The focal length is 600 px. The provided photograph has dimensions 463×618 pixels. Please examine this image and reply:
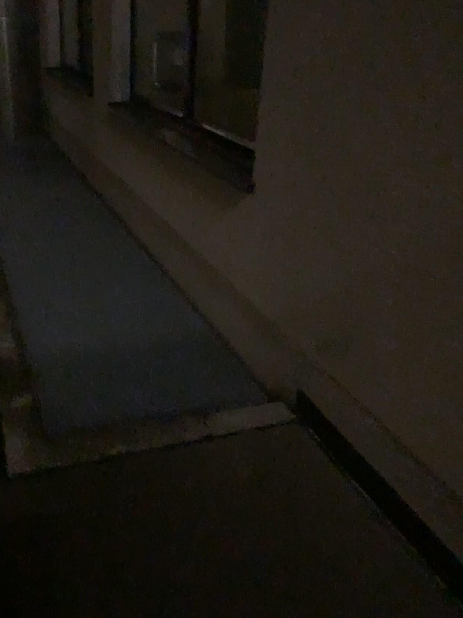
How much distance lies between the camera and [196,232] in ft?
10.8

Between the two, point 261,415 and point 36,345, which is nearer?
point 261,415

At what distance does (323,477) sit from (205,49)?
2882 millimetres

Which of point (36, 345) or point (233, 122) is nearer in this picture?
point (36, 345)

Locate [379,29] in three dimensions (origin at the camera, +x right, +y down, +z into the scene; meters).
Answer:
(0.43, -0.81, 1.71)

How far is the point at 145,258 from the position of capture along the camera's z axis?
4011mm

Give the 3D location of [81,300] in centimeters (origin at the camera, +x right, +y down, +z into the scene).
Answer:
(-82, -5, 328)

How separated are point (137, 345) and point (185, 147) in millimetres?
1184

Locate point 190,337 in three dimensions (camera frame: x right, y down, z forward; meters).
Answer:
(-0.20, 0.14, 3.00)

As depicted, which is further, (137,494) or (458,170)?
(137,494)

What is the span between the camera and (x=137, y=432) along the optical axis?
2240mm

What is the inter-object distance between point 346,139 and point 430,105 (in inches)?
15.3

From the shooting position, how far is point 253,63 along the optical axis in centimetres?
361

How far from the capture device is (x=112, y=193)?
4.87 meters

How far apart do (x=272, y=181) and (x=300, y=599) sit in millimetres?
1531

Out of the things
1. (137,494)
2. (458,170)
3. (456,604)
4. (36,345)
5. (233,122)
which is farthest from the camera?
(233,122)

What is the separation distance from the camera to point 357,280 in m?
1.95

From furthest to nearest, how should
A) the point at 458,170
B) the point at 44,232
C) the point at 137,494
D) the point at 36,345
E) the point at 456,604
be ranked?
1. the point at 44,232
2. the point at 36,345
3. the point at 137,494
4. the point at 456,604
5. the point at 458,170

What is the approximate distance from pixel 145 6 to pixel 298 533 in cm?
426

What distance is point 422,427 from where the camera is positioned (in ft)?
5.71

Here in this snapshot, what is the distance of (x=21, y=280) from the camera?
3469mm

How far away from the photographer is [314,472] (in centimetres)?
211

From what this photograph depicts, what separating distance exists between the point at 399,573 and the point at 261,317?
123 centimetres
